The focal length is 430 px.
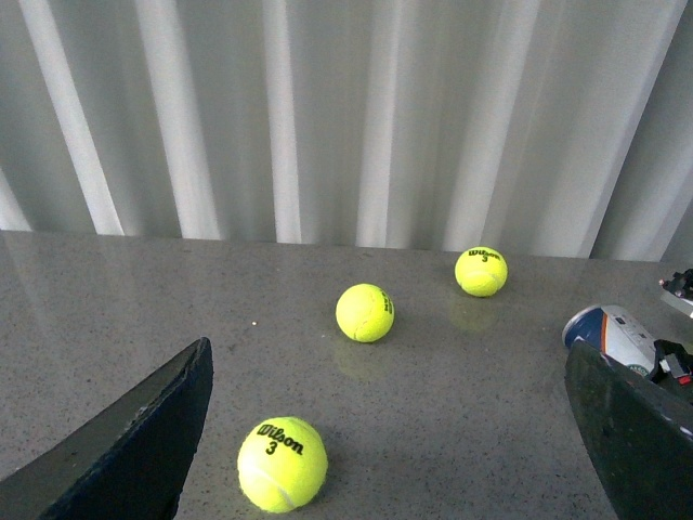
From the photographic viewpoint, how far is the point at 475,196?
0.662m

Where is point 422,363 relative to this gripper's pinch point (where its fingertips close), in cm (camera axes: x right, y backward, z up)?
(7.8, -38.5, -8.8)

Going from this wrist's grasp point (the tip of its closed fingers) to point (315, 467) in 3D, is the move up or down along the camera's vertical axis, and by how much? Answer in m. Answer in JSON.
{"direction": "down", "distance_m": 0.130}

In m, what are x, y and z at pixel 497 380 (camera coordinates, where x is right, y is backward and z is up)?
(0.166, -0.471, -0.125)

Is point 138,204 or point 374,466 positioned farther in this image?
point 138,204

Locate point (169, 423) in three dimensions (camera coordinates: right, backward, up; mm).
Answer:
(-32, -79, -29)

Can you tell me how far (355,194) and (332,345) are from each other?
27.1 centimetres

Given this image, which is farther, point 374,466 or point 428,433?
point 428,433

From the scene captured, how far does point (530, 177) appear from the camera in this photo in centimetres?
66.4

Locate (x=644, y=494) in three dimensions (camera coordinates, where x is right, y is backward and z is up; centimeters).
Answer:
(5.4, -7.7, -4.1)

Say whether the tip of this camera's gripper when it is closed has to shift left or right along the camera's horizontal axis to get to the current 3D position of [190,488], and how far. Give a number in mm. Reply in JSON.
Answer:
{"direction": "left", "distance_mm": 136}

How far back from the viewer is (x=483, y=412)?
0.431m

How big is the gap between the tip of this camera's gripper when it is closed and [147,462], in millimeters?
53

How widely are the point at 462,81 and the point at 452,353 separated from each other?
0.367 meters

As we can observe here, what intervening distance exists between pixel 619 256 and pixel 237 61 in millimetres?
681

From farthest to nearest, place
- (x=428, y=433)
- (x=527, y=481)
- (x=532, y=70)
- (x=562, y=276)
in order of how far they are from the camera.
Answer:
(x=562, y=276) > (x=532, y=70) > (x=428, y=433) > (x=527, y=481)

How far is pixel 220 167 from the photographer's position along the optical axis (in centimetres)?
65.3

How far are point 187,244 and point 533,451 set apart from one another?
554mm

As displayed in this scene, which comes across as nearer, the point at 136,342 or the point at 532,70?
the point at 136,342

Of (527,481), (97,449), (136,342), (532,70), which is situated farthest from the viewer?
(532,70)

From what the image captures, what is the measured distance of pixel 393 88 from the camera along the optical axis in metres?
0.569

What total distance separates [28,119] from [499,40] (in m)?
0.671

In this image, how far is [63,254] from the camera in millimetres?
640

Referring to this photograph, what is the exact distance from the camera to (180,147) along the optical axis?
0.619m

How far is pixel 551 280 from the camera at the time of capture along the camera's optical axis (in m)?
0.661

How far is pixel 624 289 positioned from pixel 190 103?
0.685m

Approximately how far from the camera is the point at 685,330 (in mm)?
566
